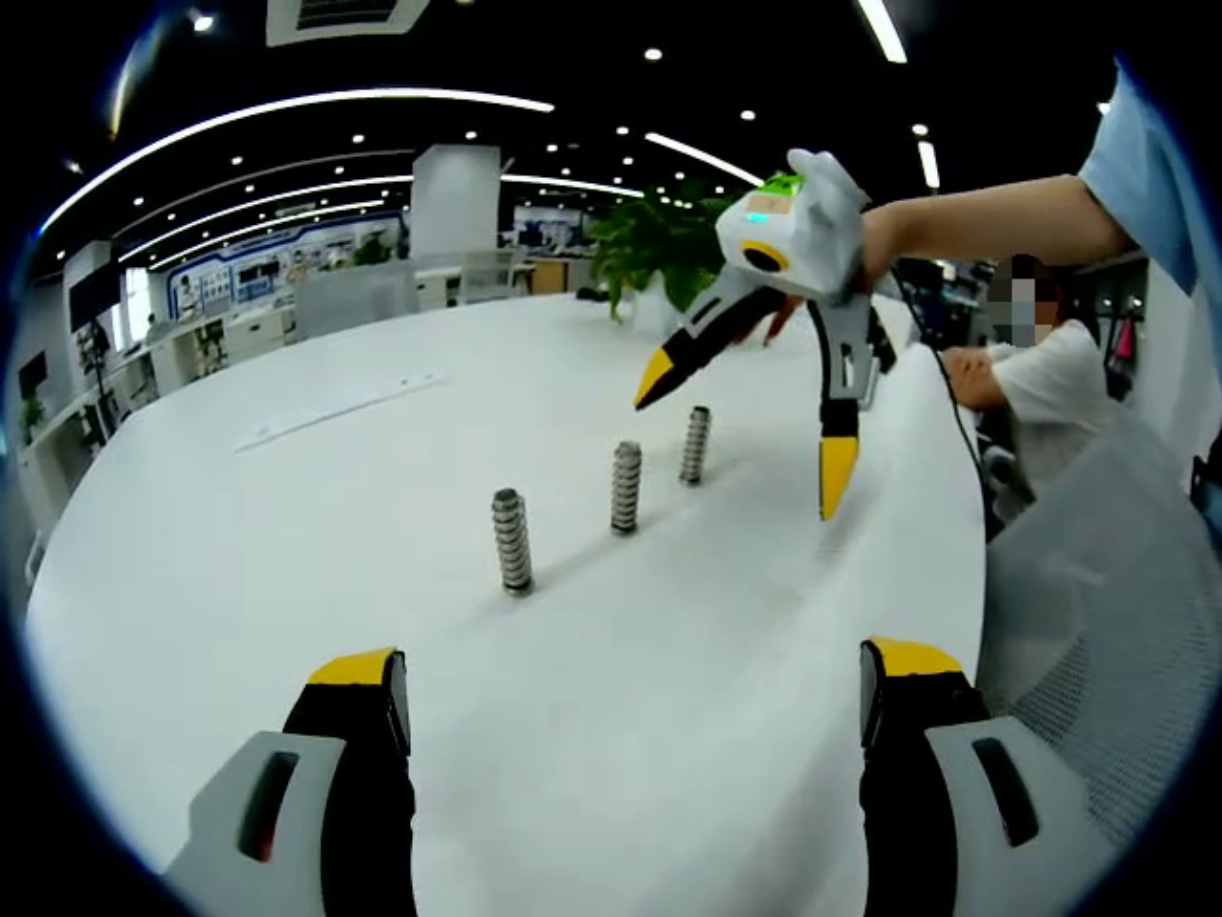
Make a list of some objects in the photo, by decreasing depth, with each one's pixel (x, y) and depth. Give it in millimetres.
1. gray mesh chair: [485, 276], 2708 mm
2. green potted plant: [371, 251], 2198 mm
3. gray mesh chair: [327, 302], 953 mm
4. green potted plant: [652, 249], 618 mm
5. white plastic strip: [281, 426], 334 mm
6. metal spring: [699, 417], 273 mm
7. metal spring: [625, 501], 237 mm
8. metal spring: [508, 509], 171 mm

